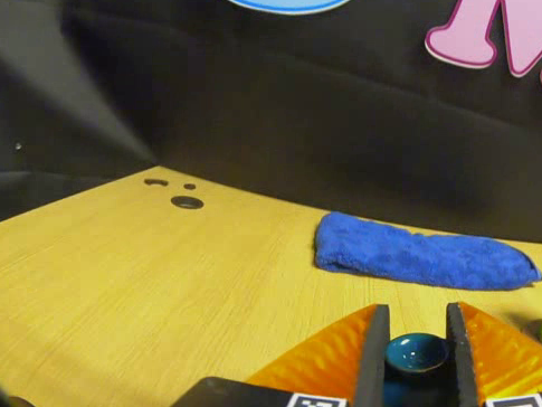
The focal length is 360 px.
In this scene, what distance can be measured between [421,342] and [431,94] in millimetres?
490

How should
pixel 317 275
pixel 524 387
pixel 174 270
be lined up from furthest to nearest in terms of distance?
1. pixel 317 275
2. pixel 174 270
3. pixel 524 387

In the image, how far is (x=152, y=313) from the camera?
12.23 inches

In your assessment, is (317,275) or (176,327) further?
(317,275)

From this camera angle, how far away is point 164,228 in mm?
495

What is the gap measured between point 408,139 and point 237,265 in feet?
1.138

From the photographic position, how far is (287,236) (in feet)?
1.781

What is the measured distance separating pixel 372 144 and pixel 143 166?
470 mm

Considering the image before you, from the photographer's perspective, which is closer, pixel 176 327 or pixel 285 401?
pixel 285 401

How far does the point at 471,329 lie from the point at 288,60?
519 millimetres

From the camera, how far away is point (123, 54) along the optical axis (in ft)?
1.907

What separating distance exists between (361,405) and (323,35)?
54.2 cm

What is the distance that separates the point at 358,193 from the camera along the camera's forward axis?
0.613m

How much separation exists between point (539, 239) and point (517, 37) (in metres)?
0.449

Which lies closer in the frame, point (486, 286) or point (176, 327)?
point (176, 327)

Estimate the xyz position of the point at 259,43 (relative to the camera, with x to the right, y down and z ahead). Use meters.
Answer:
(-0.036, -0.281, 0.523)

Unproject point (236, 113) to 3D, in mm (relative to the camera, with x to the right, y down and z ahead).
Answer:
(-66, -168, 601)

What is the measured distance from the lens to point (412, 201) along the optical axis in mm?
585

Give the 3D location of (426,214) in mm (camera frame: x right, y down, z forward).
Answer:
(271, 26, 588)

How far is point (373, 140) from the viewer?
0.553m

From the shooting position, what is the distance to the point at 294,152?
0.609 m

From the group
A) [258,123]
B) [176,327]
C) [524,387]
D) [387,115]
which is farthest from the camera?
[258,123]

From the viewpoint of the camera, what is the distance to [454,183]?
545 millimetres
